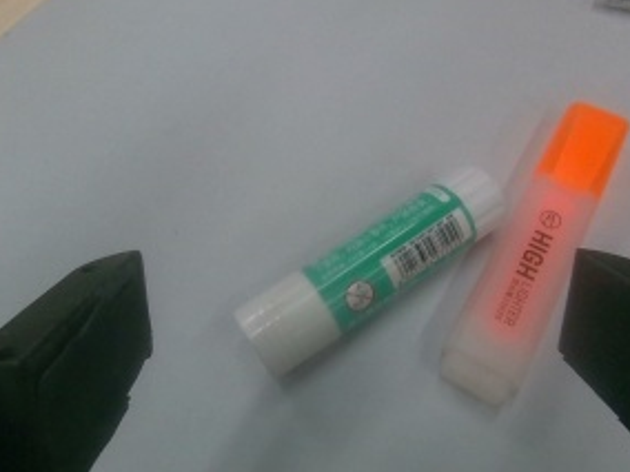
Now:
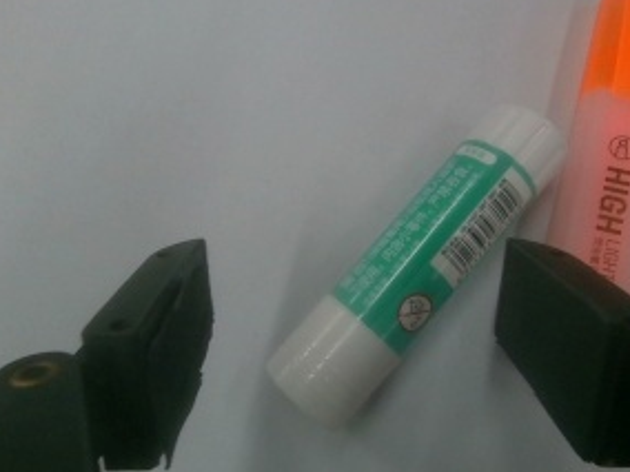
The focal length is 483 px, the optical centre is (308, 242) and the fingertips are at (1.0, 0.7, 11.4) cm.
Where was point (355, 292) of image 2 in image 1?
[317, 270]
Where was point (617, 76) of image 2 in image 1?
[558, 168]
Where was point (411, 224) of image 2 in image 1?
[373, 231]
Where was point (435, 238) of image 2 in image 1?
[390, 245]
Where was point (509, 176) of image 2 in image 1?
[456, 213]
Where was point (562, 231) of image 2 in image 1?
[490, 269]
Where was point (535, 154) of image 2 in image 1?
[480, 203]
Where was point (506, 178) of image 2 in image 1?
[453, 214]
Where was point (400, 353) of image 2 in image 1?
[342, 328]
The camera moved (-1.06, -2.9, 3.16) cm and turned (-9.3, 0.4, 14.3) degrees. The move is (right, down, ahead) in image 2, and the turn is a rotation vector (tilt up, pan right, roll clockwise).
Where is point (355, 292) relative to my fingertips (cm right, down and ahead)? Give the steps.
In image 1: (317, 270)
Lens distortion: small
With the camera's turn undone = (317, 270) rotated by (9.3, -0.4, -14.3) degrees = (311, 190)
Disparity in y = 190 - 292 = -102 px
Pixels from centre = 190 - 242 = -52 px
Depth = (focal length * move down - pixels from centre * move ahead) / disparity = (483 * (-2.9) - (-52) * 3.16) / (-102) = (-1400.7 - (-164.32)) / (-102) = -1236.38 / (-102) = 12.1 cm
Right of the camera = (x - centre x) * depth / focal length = (355 - 308) * 12.1 / 483 = 1.2 cm
Down from the camera = (y - centre y) * depth / focal length = (292 - 242) * 12.1 / 483 = 1.3 cm
From the fingertips = (right, down, depth) - fingertips = (1.2, 1.3, 12.1) - (1.0, 0.7, 11.4) = (0.2, 0.6, 0.7) cm
Would closing now pinch that exact spot? maybe
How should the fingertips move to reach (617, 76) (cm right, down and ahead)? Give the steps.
In image 1: (558, 168)
Lens distortion: small
With the camera's turn undone = (558, 168) rotated by (9.3, -0.4, -14.3) degrees = (529, 23)
Disparity in x = 529 - 617 = -88 px
Pixels from centre = 529 - 308 = 221 px
Depth = (focal length * move right - pixels from centre * move ahead) / disparity = (483 * (-1.06) - 221 * 3.16) / (-88) = (-511.98 - 698.36) / (-88) = -1210.34 / (-88) = 13.8 cm
Right of the camera = (x - centre x) * depth / focal length = (617 - 308) * 13.8 / 483 = 8.8 cm
Down from the camera = (y - centre y) * depth / focal length = (76 - 242) * 13.8 / 483 = -4.7 cm
From the fingertips = (right, down, depth) - fingertips = (8.8, -4.7, 13.8) - (1.0, 0.7, 11.4) = (7.8, -5.4, 2.4) cm
Would closing now pinch that exact spot? no
